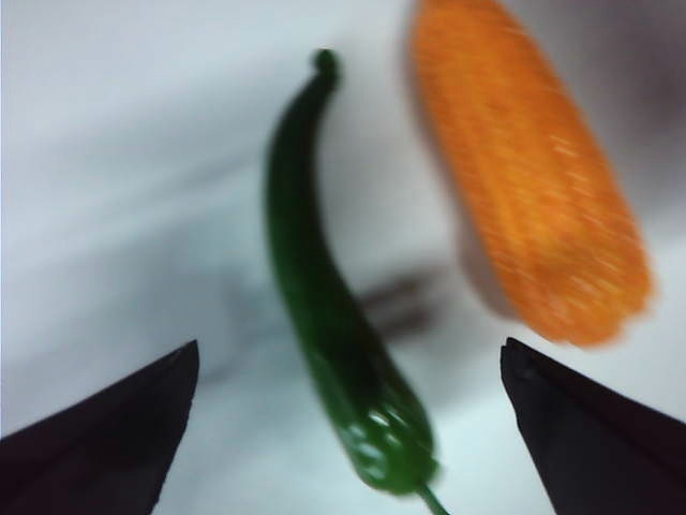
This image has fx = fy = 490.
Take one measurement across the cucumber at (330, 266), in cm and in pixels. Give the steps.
Actual size ~ 14.4 cm
Edges: (289, 104), (389, 494)
Size in the image = sqrt((389 - 289)**2 + (494 - 104)**2) = 403 px
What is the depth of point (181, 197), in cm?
19.8
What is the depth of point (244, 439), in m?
0.190
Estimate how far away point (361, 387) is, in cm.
14.9
